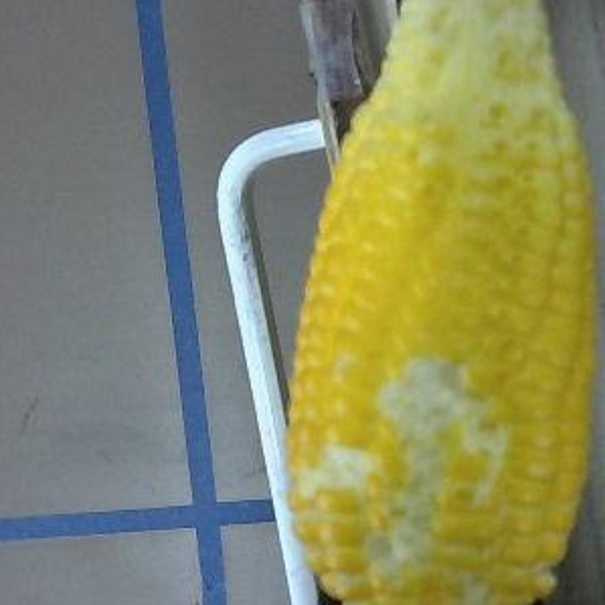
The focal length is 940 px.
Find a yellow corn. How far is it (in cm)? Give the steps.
Pixel: (438, 434)
Edge pixels: (301, 327), (593, 350)
Apparent size = √((593 - 301)² + (350 - 327)²) = 293 px
True size ≈ 4.4 cm
Distance from the camera = focal length · true size / apparent size = 940 · 4.4 / 293 = 14.1 cm
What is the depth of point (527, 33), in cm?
14.1
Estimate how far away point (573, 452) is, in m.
0.138
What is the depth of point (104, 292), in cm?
39.7
